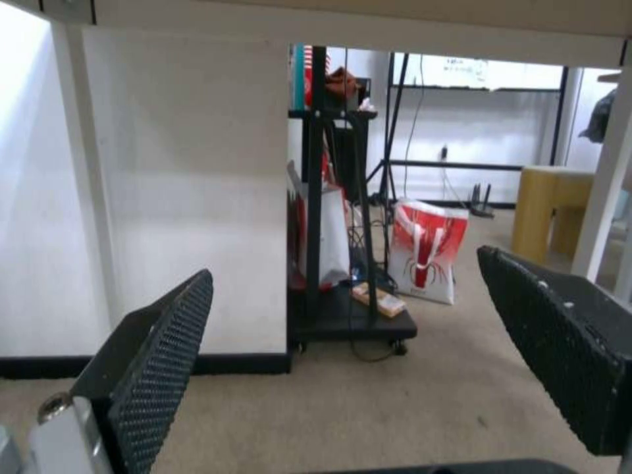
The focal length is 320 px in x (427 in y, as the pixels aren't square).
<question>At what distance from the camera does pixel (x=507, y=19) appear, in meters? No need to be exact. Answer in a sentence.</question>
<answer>Measured from the camera, pixel (x=507, y=19) is 0.63 meters away.</answer>
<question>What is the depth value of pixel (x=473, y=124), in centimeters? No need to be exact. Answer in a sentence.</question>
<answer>The z-distance from the camera to pixel (x=473, y=124) is 295 centimeters.</answer>
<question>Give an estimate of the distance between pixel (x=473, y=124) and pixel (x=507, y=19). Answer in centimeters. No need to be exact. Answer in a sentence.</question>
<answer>Measured in 3D, the distance from pixel (x=473, y=124) to pixel (x=507, y=19) is 260 centimeters.</answer>
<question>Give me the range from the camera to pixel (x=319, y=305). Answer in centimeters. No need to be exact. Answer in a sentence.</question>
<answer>From where the picture was taken, pixel (x=319, y=305) is about 110 centimeters away.</answer>
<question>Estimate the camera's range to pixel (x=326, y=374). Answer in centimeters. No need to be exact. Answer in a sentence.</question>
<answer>Relative to the camera, pixel (x=326, y=374) sits at a depth of 93 centimeters.</answer>
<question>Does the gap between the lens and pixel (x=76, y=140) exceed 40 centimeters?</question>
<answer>yes</answer>
